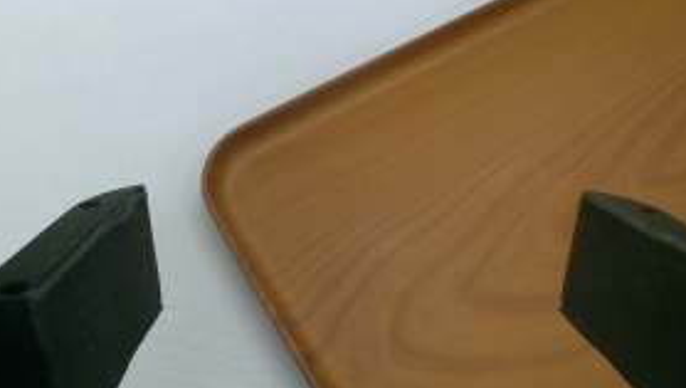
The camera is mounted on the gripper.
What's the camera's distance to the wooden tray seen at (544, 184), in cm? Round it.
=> 25 cm
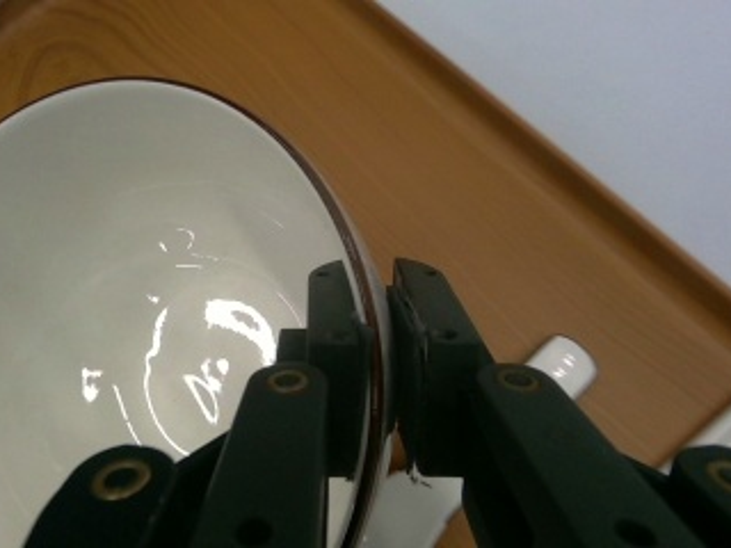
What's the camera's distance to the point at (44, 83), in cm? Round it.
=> 23 cm
